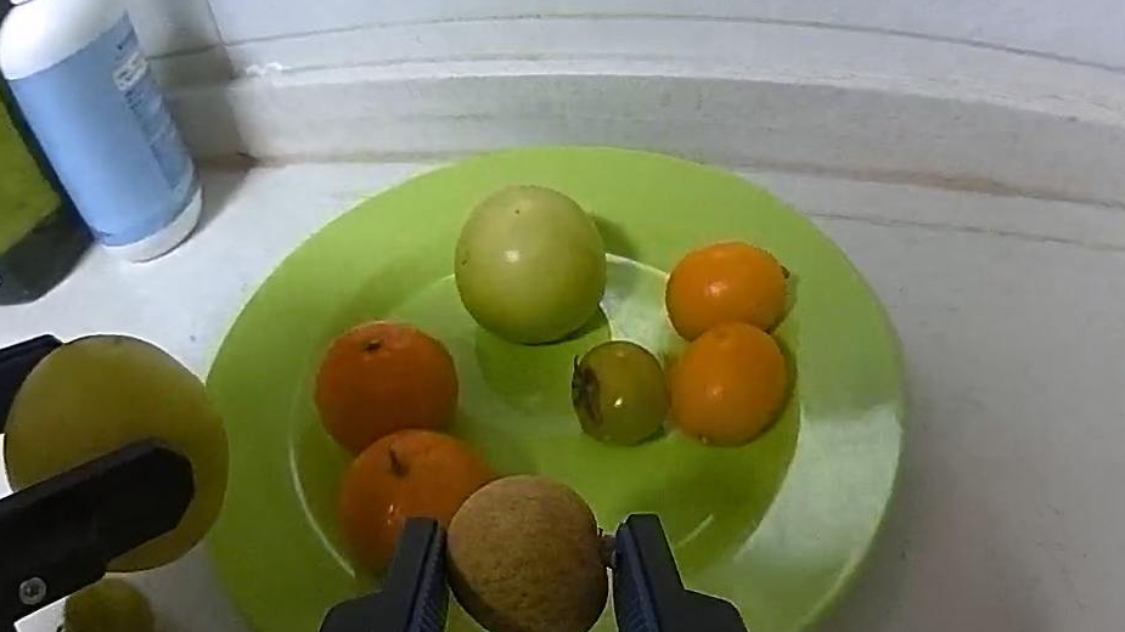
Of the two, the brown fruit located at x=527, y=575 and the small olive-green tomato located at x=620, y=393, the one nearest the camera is the brown fruit.
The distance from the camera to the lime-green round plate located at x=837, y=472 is 0.191m.
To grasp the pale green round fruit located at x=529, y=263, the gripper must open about 0.048m.
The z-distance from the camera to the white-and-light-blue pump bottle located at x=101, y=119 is 0.267m.
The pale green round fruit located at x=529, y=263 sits 0.228m from the camera.
